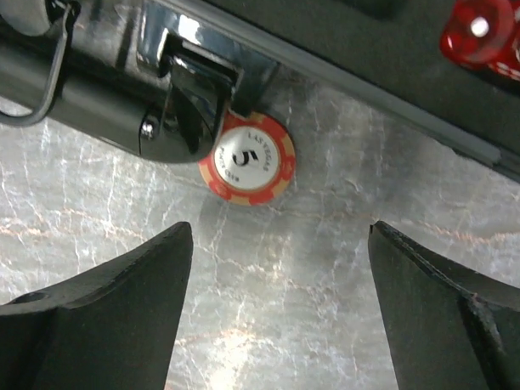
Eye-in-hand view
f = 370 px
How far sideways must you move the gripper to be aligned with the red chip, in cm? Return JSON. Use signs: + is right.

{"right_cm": -1.3}

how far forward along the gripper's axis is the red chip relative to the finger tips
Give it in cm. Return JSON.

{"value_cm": 2.2}

